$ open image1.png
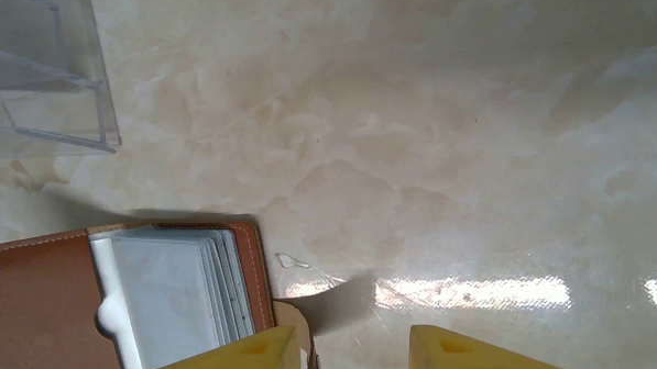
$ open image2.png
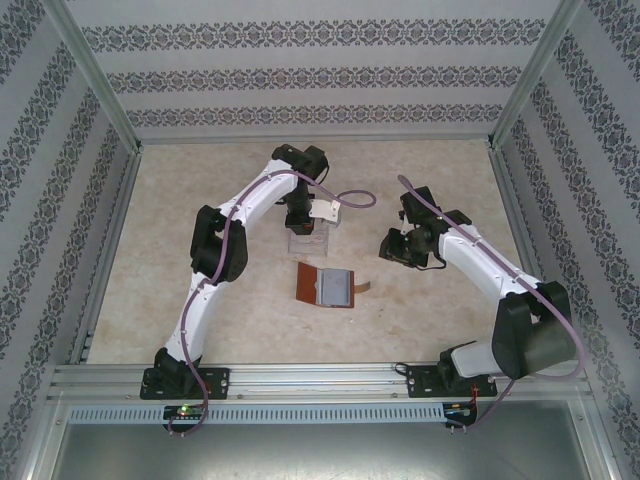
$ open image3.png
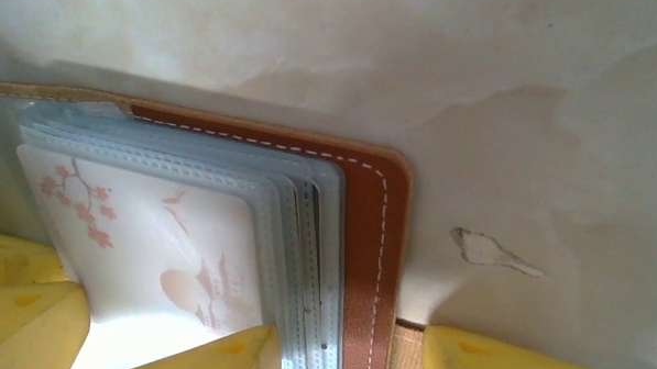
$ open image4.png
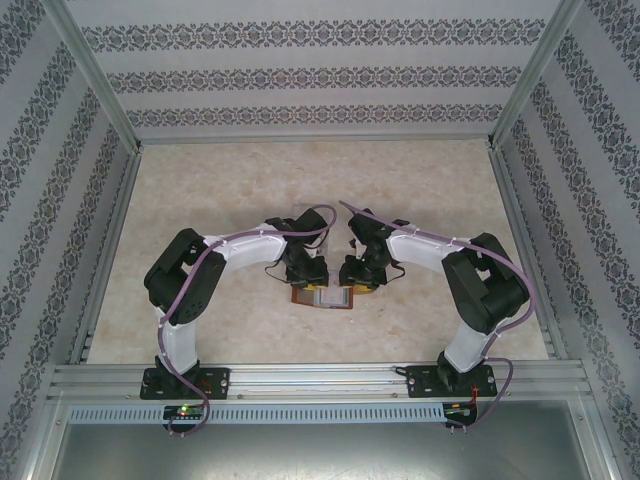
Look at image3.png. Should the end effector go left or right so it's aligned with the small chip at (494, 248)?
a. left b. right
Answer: b
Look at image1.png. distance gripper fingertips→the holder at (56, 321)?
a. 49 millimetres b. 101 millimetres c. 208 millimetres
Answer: c
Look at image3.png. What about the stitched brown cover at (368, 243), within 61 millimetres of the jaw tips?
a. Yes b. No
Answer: a
